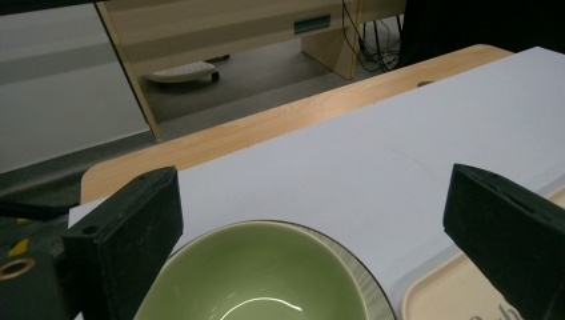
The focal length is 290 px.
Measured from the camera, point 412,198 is 29.1 centimetres away.
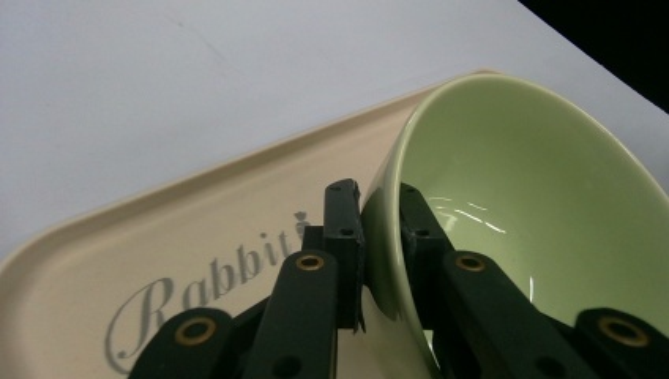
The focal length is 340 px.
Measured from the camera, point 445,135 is 11.6 centimetres away.
